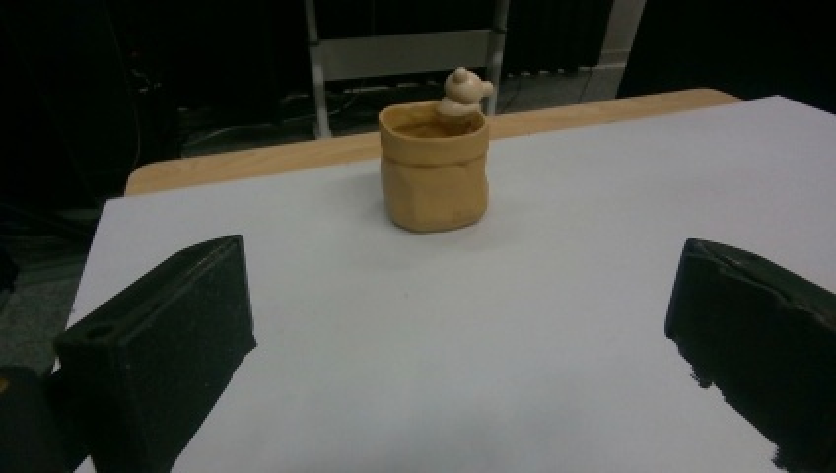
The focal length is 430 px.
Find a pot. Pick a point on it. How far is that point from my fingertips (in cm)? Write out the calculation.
Where the fingertips would meet: pixel (454, 265), depth ≈ 11.4 cm
Pot: pixel (434, 172), depth ≈ 29.1 cm
Forward = object depth - fingertip depth = 29.1 - 11.4 = 17.7 cm
Right of the fingertips ≈ 0.2 cm
Down from the fingertips ≈ -5.1 cm
Total distance = √(forward² + right² + down²) = √(17.7² + 0.2² + (-5.1)²) = 18.4 cm
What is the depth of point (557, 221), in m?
0.345
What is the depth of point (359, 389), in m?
0.227
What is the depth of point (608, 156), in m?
0.431
